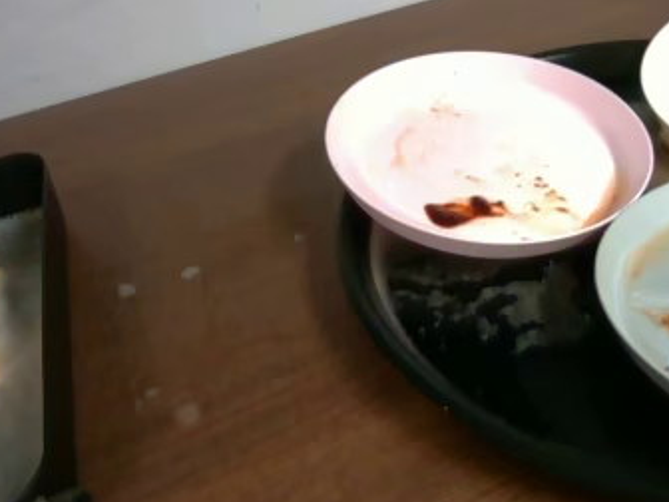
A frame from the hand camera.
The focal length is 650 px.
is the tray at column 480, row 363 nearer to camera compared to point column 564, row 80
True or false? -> true
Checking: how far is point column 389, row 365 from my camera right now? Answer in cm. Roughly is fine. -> 30cm
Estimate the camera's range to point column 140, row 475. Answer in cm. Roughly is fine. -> 28cm
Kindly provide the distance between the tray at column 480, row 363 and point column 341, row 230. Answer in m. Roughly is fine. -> 0.11m
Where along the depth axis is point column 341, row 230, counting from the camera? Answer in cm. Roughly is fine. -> 35cm
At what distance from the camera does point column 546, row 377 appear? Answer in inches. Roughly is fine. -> 11in
